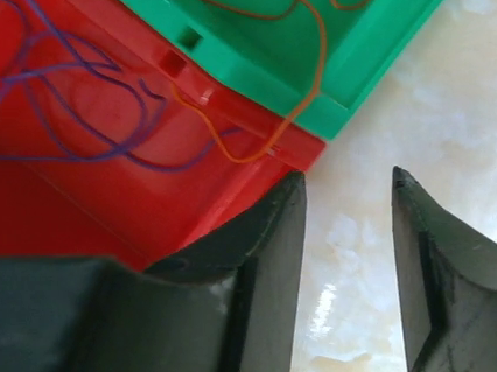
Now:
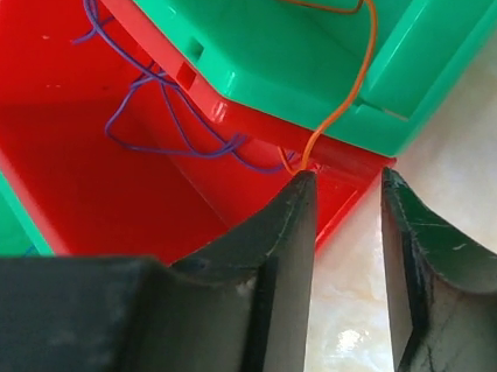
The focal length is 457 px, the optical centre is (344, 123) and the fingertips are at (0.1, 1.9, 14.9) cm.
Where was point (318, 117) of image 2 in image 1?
[290, 105]
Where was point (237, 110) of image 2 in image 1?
[225, 96]
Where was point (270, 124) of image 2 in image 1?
[254, 112]
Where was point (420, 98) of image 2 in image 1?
[358, 93]
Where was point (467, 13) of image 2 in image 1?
[399, 28]
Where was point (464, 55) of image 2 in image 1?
[391, 60]
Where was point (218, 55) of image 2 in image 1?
[220, 44]
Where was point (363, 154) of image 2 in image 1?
[311, 140]
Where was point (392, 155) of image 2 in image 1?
[329, 141]
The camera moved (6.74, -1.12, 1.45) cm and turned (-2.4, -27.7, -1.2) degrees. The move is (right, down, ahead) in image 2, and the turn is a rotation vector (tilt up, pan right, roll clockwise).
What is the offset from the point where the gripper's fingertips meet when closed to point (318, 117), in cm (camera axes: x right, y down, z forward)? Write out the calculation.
Match in image 1: (290, 105)
Lens distortion: small
Corrected for the turn = (290, 105) rotated by (2.4, 27.7, 1.2) degrees = (520, 85)
Disparity in x = 520 - 318 = 202 px
Pixels from centre = 520 - 344 = 176 px
Depth = (focal length * move right - pixels from centre * move ahead) / disparity = (457 * 6.74 - 176 * 1.45) / 202 = (3080.18 - 255.2) / 202 = 2824.98 / 202 = 14.0 cm
Right of the camera = (x - centre x) * depth / focal length = (318 - 344) * 14.0 / 457 = -0.8 cm
Down from the camera = (y - centre y) * depth / focal length = (117 - 123) * 14.0 / 457 = -0.2 cm
Offset = (right, down, depth) - fingertips = (-0.8, -0.2, 14.0) - (0.1, 1.9, 14.9) = (-0.9, -2.1, -0.9) cm
Would closing now pinch that exact spot? no
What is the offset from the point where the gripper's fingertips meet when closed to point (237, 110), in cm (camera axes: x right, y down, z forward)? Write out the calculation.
Match in image 1: (225, 96)
Lens distortion: small
Corrected for the turn = (225, 96) rotated by (2.4, 27.7, 1.2) degrees = (451, 76)
Disparity in x = 451 - 237 = 214 px
Pixels from centre = 451 - 344 = 107 px
Depth = (focal length * move right - pixels from centre * move ahead) / disparity = (457 * 6.74 - 107 * 1.45) / 214 = (3080.18 - 155.15) / 214 = 2925.03 / 214 = 13.7 cm
Right of the camera = (x - centre x) * depth / focal length = (237 - 344) * 13.7 / 457 = -3.2 cm
Down from the camera = (y - centre y) * depth / focal length = (110 - 123) * 13.7 / 457 = -0.4 cm
Offset = (right, down, depth) - fingertips = (-3.2, -0.4, 13.7) - (0.1, 1.9, 14.9) = (-3.3, -2.3, -1.2) cm
Would closing now pinch that exact spot? no
